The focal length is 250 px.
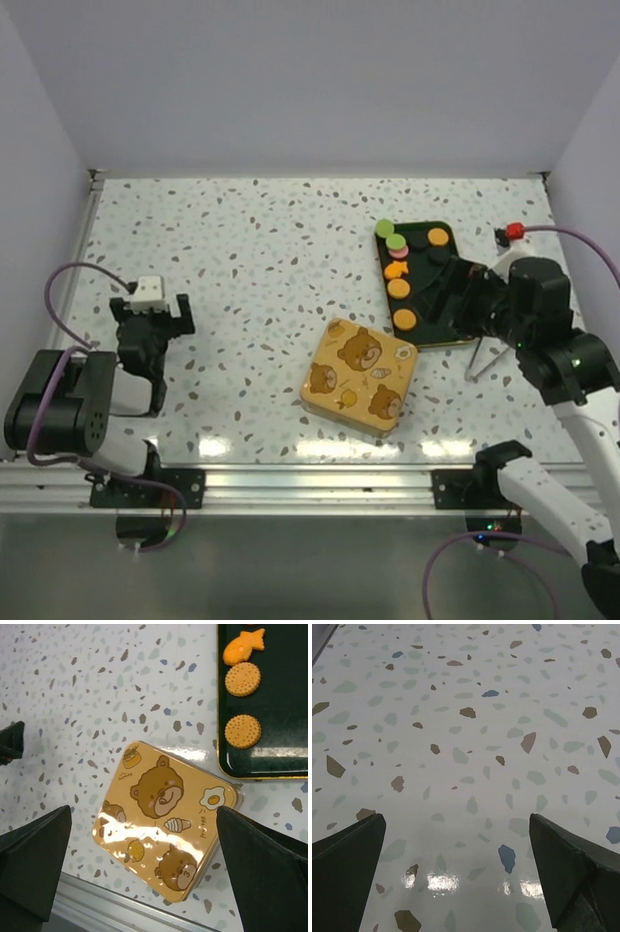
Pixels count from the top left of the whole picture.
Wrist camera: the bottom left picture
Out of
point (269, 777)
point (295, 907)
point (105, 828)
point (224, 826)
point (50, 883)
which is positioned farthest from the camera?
point (105, 828)

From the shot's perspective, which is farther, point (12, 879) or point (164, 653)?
point (164, 653)

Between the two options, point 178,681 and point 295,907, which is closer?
point 295,907

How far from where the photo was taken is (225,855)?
134 mm

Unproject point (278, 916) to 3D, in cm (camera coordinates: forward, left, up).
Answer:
(8.2, -4.0, -4.5)

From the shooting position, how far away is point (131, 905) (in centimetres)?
43.9

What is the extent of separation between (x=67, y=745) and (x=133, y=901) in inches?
13.56

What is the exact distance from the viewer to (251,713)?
1.203 ft

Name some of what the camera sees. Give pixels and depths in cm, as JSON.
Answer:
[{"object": "cookies", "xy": [242, 730], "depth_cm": 35.9}]

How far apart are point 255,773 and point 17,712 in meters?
0.596

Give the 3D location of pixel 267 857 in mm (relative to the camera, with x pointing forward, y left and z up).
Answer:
(89, -40, -28)

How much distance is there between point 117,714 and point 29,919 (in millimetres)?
431

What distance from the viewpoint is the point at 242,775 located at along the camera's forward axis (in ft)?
1.201

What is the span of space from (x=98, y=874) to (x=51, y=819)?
404mm

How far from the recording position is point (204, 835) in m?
0.327

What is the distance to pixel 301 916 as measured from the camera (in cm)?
7.1

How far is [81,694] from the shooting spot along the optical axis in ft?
1.759

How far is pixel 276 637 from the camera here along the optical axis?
359mm
